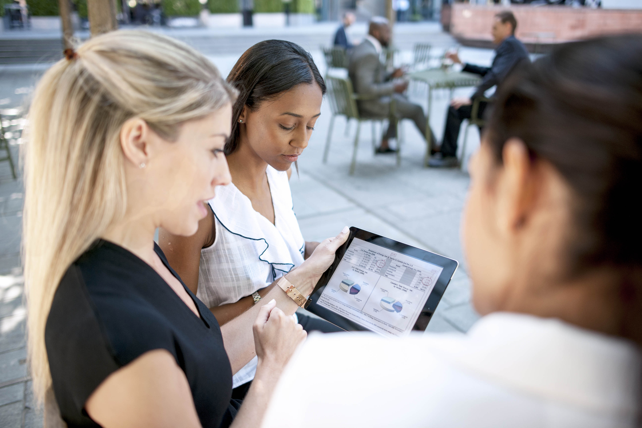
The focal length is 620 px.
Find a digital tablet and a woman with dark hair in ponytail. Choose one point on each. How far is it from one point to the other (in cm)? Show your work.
Digital tablet: at (381, 286), depth ~ 101.0 cm
Woman with dark hair in ponytail: at (254, 191), depth ~ 128.3 cm
Difference across the image ~ 28.9 cm
Depth difference = 128.3 - 101.0 = 27.3 cm
Straight-line distance = sqrt(difference across the image**2 + depth difference**2) = sqrt(28.9**2 + 27.3**2) = 39.8 cm
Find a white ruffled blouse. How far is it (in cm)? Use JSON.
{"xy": [248, 248], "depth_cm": 117.3}
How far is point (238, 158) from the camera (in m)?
1.278
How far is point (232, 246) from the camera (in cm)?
115.2
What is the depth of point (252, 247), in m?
1.177
